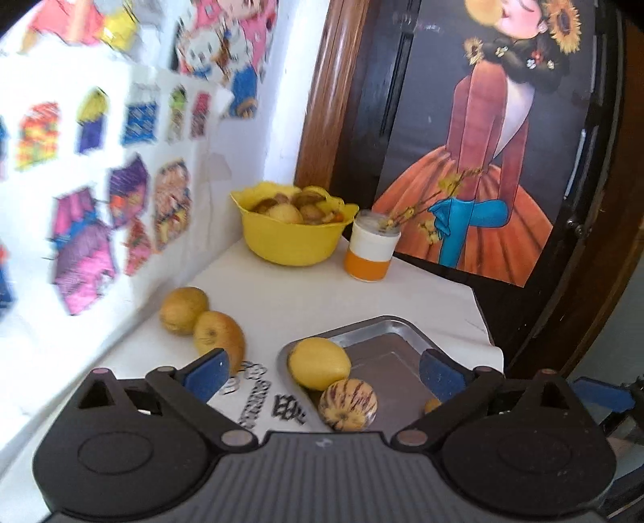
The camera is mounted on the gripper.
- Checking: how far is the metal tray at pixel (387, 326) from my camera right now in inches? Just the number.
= 15.8
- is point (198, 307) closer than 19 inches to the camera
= yes
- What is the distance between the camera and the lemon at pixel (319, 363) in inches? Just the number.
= 10.8
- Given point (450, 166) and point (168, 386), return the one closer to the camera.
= point (168, 386)
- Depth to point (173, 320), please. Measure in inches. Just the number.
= 11.5
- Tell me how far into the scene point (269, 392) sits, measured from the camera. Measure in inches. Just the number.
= 11.2
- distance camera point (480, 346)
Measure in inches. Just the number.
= 15.8
